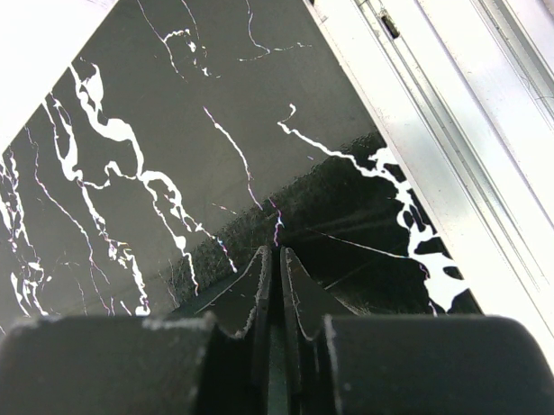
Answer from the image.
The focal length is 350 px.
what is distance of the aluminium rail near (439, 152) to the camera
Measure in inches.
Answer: 4.8 inches.
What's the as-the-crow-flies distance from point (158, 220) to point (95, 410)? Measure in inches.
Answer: 6.4 inches.
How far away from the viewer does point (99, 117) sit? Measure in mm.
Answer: 195 millimetres.
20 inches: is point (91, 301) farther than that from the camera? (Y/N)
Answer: N.
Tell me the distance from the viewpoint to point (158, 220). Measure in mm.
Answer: 186 millimetres.
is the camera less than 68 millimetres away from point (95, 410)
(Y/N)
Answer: Y.
